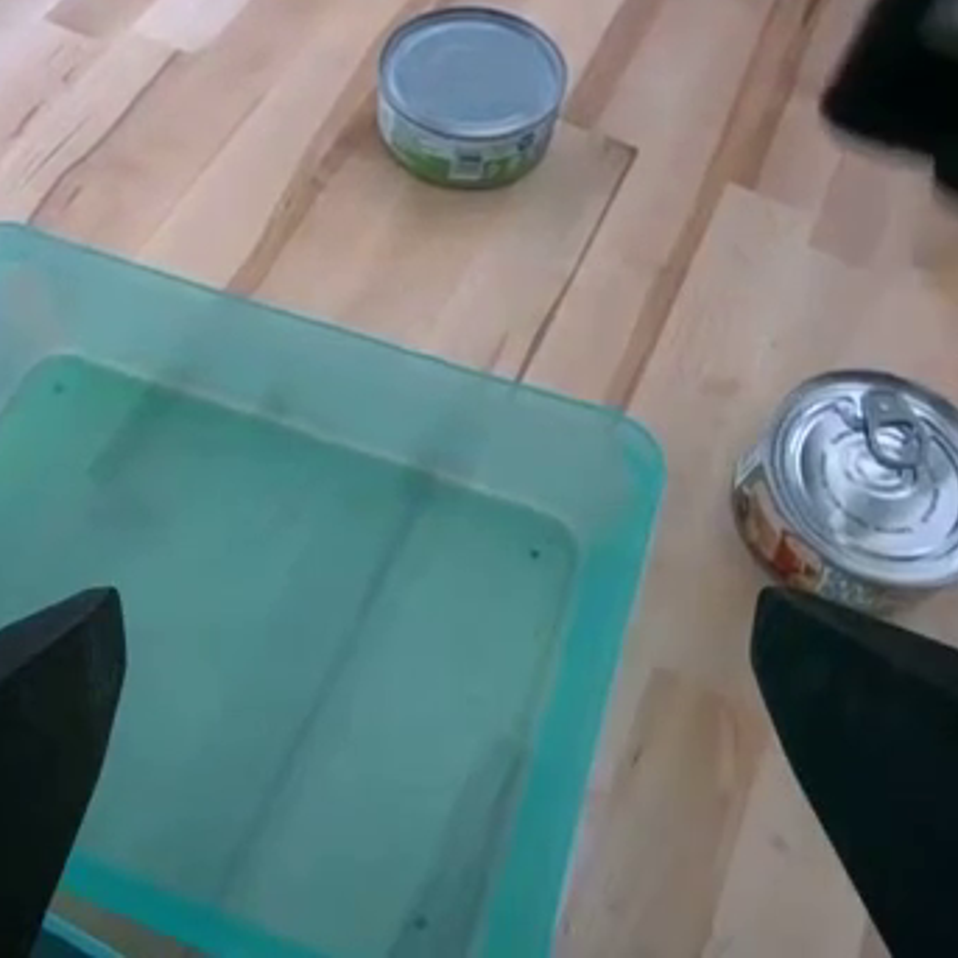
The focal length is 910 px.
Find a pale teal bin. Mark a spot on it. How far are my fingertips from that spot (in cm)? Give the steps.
Where the fingertips would meet: pixel (446, 622), depth ~ 11.0 cm
Pale teal bin: pixel (358, 512), depth ~ 34.5 cm
Forward = object depth - fingertip depth = 34.5 - 11.0 = 23.5 cm
Right of the fingertips ~ -1.2 cm
Down from the fingertips ~ -0.1 cm
Total distance = sqrt(forward**2 + right**2 + down**2) = sqrt(23.5**2 + (-1.2)**2 + (-0.1)**2) = 23.5 cm
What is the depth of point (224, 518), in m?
0.343
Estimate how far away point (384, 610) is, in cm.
32.7
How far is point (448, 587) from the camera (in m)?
0.331
